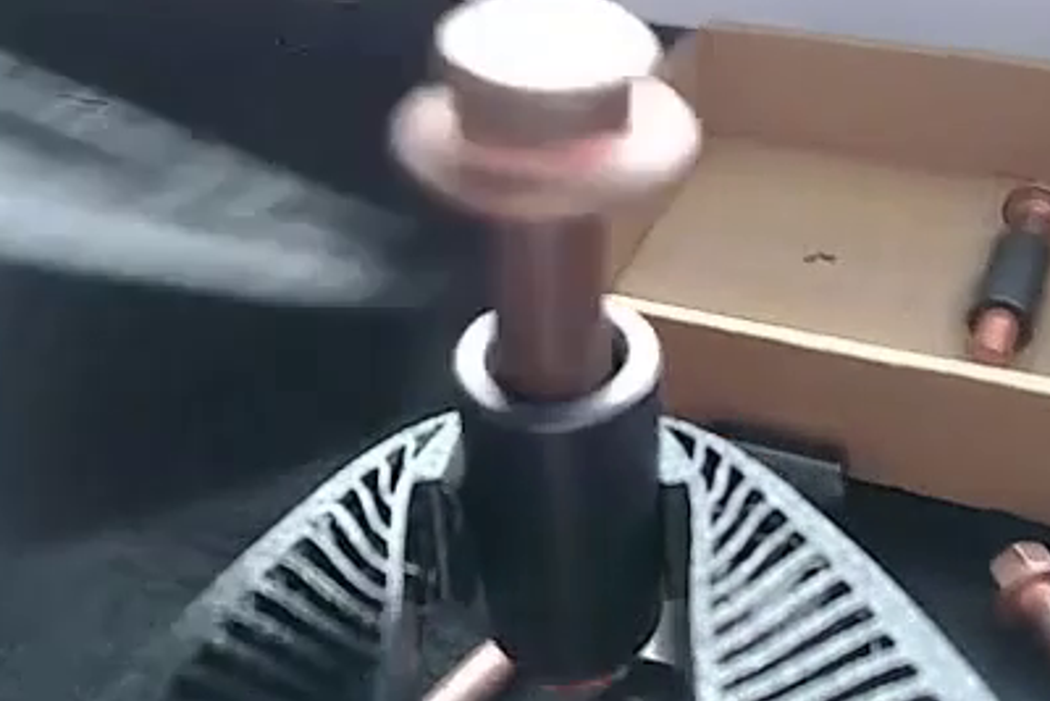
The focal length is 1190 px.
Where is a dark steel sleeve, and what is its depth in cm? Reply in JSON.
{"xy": [555, 476], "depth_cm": 10.9}
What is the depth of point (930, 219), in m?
0.398
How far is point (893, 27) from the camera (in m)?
0.486
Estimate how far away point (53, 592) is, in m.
0.309
